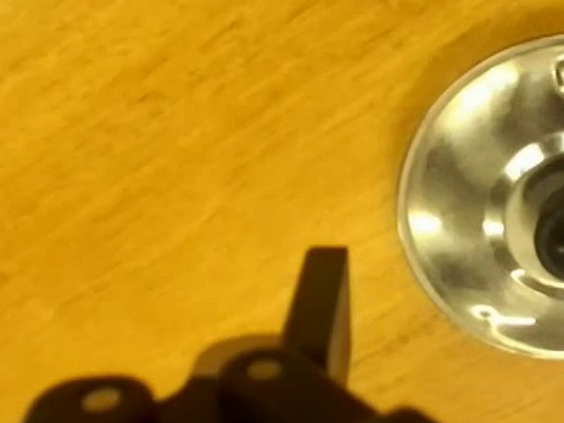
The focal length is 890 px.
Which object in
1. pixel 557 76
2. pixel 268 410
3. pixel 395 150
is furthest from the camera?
pixel 395 150

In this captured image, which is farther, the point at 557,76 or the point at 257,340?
the point at 257,340

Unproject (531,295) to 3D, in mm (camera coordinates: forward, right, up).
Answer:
(229, 65, -22)

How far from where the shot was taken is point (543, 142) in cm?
21.2

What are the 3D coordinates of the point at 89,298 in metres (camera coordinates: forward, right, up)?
(0.271, -0.054, -0.025)

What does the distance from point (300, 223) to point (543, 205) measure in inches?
2.77

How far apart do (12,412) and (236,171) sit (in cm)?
11.0

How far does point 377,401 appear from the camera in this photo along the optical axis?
10.63 inches

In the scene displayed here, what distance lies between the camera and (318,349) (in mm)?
124

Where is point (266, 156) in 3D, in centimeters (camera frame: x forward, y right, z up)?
(24.3, -0.4, 1.5)

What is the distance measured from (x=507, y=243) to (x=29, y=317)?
14.2 cm

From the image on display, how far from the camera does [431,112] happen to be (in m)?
0.222

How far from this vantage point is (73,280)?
26.9 cm

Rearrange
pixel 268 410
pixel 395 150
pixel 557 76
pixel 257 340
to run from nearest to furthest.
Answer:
pixel 268 410 → pixel 557 76 → pixel 395 150 → pixel 257 340

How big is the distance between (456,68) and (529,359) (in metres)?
0.090

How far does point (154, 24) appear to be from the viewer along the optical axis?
0.233 m

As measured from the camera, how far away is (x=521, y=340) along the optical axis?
0.237 metres

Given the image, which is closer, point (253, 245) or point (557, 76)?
point (557, 76)

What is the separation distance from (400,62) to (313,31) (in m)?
0.023

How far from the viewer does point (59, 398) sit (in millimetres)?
112

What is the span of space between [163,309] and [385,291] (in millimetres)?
64

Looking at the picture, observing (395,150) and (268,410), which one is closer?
(268,410)

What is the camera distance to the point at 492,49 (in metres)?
0.220
